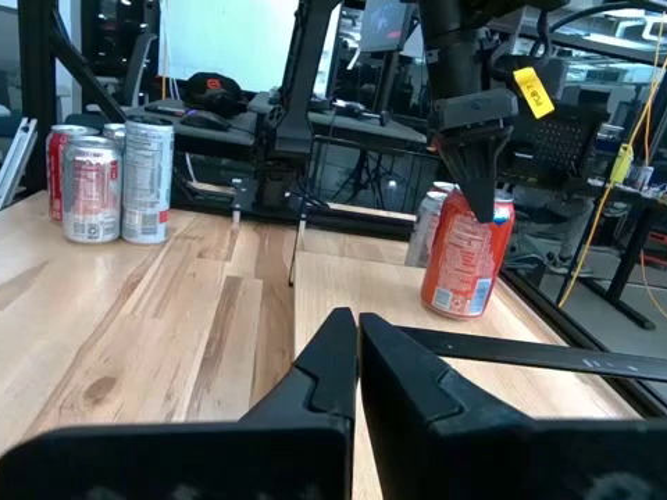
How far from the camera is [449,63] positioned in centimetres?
38.4

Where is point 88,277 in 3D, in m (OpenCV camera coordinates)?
(-0.264, 0.029, 0.477)

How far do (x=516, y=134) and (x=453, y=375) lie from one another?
2.46 meters

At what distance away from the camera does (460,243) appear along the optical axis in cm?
42.6

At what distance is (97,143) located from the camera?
52.6cm

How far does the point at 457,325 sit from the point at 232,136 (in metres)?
0.85

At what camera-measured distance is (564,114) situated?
2.23 m

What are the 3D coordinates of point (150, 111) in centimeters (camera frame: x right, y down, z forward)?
(-51.2, -38.7, 124.9)

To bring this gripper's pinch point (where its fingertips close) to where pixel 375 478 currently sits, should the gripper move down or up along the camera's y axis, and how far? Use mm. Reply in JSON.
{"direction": "down", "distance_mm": 106}

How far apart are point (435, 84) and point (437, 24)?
1.89 inches

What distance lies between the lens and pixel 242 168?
1.15m

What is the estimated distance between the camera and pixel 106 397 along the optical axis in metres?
0.32

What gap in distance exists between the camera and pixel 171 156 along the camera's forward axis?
561 millimetres

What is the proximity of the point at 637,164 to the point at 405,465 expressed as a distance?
3180 mm

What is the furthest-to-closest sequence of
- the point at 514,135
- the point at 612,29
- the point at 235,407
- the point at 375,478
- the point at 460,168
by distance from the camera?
1. the point at 612,29
2. the point at 514,135
3. the point at 460,168
4. the point at 235,407
5. the point at 375,478

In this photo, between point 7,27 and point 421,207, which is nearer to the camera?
point 421,207

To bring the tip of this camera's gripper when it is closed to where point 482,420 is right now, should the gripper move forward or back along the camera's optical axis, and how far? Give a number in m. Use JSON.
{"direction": "back", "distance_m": 0.050}

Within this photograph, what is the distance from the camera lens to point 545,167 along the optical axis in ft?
7.67

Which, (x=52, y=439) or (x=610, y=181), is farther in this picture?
(x=610, y=181)

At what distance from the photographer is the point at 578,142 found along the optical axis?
2277 mm

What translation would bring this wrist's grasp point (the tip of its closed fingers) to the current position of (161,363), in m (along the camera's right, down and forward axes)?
(-0.151, 0.075, 0.261)

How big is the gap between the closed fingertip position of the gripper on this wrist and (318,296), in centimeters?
33.0

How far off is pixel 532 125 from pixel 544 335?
6.588 ft

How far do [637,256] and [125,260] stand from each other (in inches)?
138.40

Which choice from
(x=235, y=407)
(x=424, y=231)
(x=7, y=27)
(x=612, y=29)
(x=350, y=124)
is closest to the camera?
(x=235, y=407)

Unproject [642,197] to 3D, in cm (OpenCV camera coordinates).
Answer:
(172.7, -29.1, 253.5)

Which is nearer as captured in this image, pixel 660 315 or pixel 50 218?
pixel 50 218
